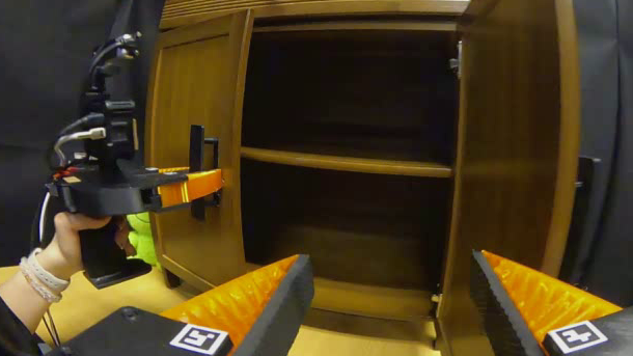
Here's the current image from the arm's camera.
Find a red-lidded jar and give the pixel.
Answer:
Not in the image
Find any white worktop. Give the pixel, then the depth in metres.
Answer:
No white worktop in view
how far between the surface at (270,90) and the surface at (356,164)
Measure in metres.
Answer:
0.490m
